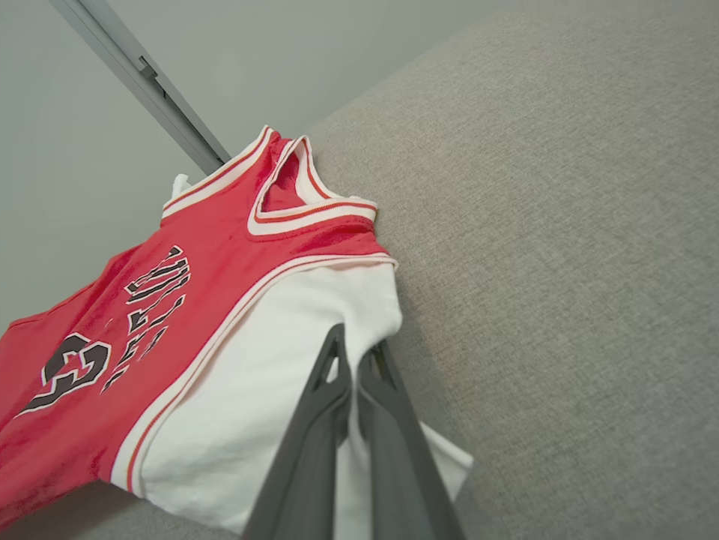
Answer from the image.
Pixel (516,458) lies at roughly 5 in from the camera.
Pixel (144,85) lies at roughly 26 in from the camera.
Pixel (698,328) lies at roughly 5 in from the camera.
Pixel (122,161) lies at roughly 28 in from the camera.
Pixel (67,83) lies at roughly 24 in from the camera.
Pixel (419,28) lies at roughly 28 in from the camera.
